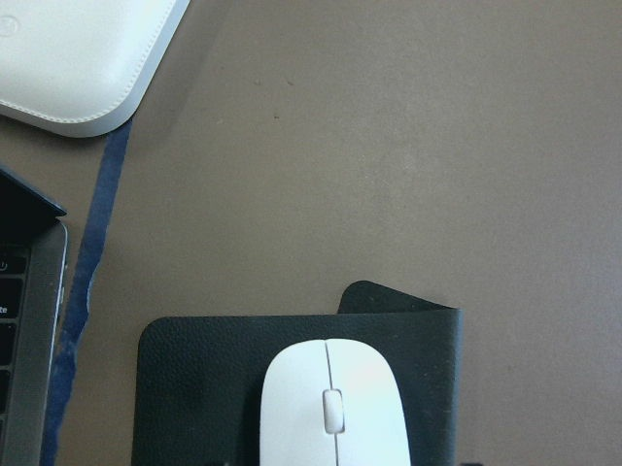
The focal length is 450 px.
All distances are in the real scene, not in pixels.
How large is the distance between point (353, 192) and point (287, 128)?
48 millimetres

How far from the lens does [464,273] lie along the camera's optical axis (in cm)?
22.7

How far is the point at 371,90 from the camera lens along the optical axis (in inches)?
9.68

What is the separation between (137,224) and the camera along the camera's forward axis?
0.21 meters

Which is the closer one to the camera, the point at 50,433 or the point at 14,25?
the point at 50,433

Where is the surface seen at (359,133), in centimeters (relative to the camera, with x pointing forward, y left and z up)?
(23.8, -2.5, 5.4)

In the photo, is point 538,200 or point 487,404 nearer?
point 487,404

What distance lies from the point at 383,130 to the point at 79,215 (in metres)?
0.16

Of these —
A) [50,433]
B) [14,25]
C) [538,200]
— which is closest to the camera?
[50,433]

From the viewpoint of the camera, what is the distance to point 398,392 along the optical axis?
8.08 inches

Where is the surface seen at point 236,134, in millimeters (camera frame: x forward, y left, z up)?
(229, 38, 51)

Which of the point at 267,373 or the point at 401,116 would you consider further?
the point at 401,116

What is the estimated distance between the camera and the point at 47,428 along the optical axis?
18.4 cm

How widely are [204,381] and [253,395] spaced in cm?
2.2

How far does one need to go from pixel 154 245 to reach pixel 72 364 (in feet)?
0.20

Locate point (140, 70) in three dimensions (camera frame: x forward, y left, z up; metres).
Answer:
(0.214, 0.081, 0.079)

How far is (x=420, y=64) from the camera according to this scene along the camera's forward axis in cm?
25.4

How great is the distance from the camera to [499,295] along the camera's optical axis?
22.7 centimetres

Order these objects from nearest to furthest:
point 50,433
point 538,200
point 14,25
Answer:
point 50,433, point 14,25, point 538,200

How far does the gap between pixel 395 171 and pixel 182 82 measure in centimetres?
11.9

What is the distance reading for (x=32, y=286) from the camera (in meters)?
0.19

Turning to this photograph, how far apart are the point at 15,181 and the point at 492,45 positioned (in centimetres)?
25.2

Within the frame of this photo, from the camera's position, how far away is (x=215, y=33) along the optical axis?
242 millimetres
